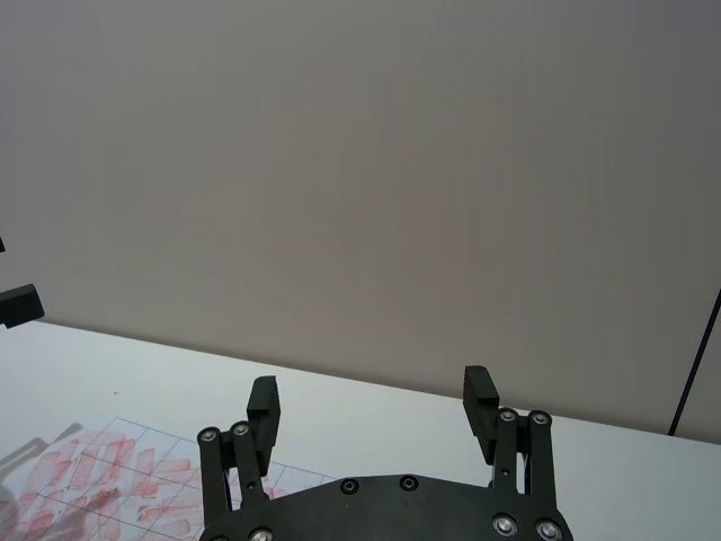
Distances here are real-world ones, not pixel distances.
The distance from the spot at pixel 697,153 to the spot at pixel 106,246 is 0.51 m.
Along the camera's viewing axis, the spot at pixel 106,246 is 0.44 m out.
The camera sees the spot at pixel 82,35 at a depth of 0.35 m.
